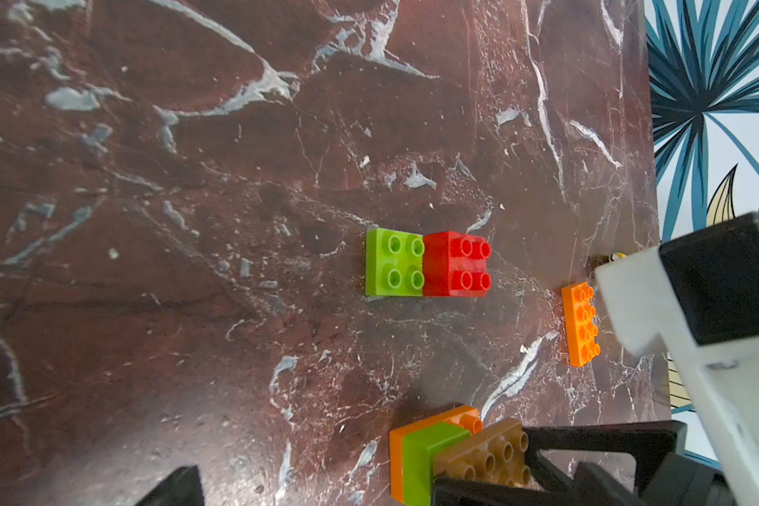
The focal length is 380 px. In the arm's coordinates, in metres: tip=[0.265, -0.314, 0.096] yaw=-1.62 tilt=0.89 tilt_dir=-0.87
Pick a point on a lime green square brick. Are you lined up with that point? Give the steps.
Lime green square brick: at (392, 271)
Spot straight below the gripper: (251, 412)
Error right in the image ≈ 0.065 m
Error up in the image ≈ 0.055 m
Image right, in the arm's axes = (cos(yaw), sin(yaw)) = (cos(-1.62), sin(-1.62)) = (-0.049, -0.999)
Image up, in the arm's axes = (-sin(yaw), cos(yaw)) = (0.999, -0.049)
Move = error right · image right + error up · image up = 0.065 · (-0.049, -0.999) + 0.055 · (0.999, -0.049) = (0.052, -0.068) m
Goal = tip + move = (0.265, -0.314) + (0.052, -0.068) = (0.317, -0.382) m
Distance to move = √(0.052² + (-0.068)²) = 0.086 m
Lined up (within 0.02 m)? 0.086 ≥ 0.02, so no
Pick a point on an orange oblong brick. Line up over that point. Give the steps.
Orange oblong brick: at (578, 295)
Spot straight below the gripper: (251, 412)
Error right in the image ≈ 0.277 m
Error up in the image ≈ 0.046 m
Image right, in the arm's axes = (cos(yaw), sin(yaw)) = (cos(-1.62), sin(-1.62)) = (-0.049, -0.999)
Image up, in the arm's axes = (-sin(yaw), cos(yaw)) = (0.999, -0.049)
Move = error right · image right + error up · image up = 0.277 · (-0.049, -0.999) + 0.046 · (0.999, -0.049) = (0.032, -0.279) m
Goal = tip + move = (0.265, -0.314) + (0.032, -0.279) = (0.297, -0.593) m
Distance to move = √(0.032² + (-0.279)²) = 0.281 m
Lined up to begin with (within 0.02 m)? 0.281 ≥ 0.02, so no
